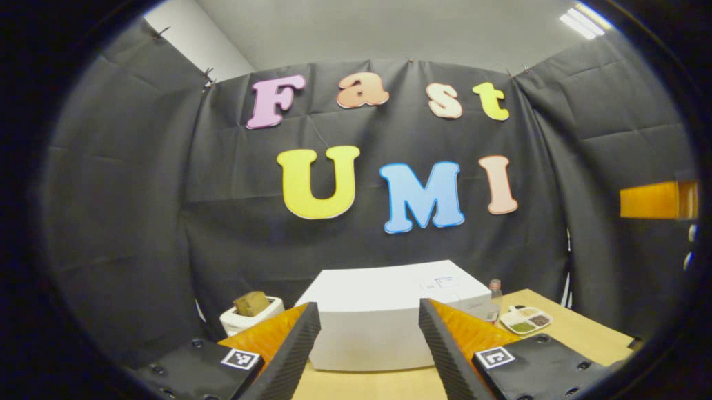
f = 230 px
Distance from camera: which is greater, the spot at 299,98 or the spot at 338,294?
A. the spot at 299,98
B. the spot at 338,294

A.

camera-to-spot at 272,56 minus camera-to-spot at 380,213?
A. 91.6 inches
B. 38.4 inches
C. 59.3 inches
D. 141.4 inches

B.

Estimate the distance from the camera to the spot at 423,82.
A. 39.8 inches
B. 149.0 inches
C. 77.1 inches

A.

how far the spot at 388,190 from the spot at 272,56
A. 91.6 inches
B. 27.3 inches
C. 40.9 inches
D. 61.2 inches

A.

